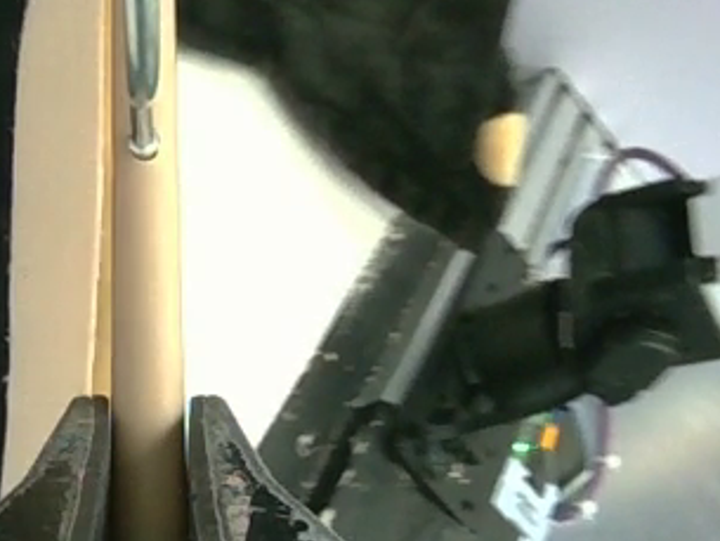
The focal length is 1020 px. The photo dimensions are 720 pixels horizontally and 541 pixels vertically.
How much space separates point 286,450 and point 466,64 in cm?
21.2

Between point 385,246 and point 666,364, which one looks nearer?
point 666,364

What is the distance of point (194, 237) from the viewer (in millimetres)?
485

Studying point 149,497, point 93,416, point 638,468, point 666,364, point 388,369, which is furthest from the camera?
point 638,468

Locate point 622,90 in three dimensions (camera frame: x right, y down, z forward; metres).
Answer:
(0.192, -0.135, 0.822)

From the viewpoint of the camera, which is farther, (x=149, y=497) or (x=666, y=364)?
(x=666, y=364)

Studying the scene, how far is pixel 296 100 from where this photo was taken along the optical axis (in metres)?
0.566

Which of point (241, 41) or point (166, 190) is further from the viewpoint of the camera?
point (241, 41)

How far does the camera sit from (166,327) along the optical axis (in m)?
0.131

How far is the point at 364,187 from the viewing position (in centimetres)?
59.5

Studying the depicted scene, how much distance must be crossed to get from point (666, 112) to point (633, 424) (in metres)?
0.254

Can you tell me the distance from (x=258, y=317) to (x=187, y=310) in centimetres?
4.3

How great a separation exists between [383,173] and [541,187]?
20.5 cm

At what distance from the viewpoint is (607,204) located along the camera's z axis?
531 millimetres

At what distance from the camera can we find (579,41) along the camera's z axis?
81.0 centimetres

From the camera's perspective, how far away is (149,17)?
5.54 inches

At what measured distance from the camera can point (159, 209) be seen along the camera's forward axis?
0.136 m

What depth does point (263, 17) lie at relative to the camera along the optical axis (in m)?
0.518

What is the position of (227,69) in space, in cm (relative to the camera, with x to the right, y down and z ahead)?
(-7.2, -10.8, 54.5)

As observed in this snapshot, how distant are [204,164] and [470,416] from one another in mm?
194

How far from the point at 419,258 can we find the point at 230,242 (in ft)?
0.443

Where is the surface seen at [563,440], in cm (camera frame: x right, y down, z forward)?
(11.5, 10.1, 63.3)

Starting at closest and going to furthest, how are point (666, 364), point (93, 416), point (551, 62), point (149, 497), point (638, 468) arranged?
1. point (149, 497)
2. point (93, 416)
3. point (666, 364)
4. point (638, 468)
5. point (551, 62)
